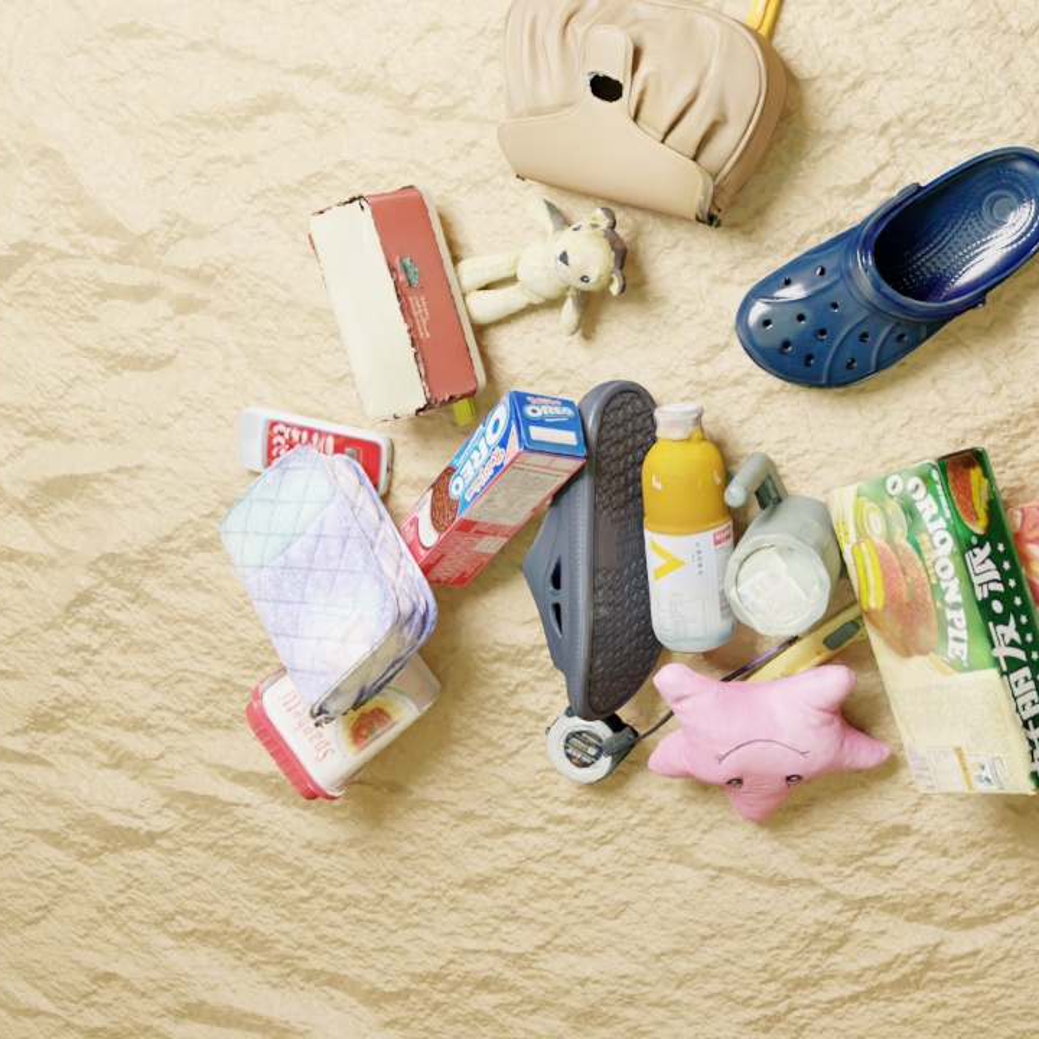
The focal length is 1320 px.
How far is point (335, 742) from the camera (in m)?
1.061
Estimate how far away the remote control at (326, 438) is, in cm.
110.8
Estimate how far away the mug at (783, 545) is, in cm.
99.1
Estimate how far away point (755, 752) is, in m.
1.014
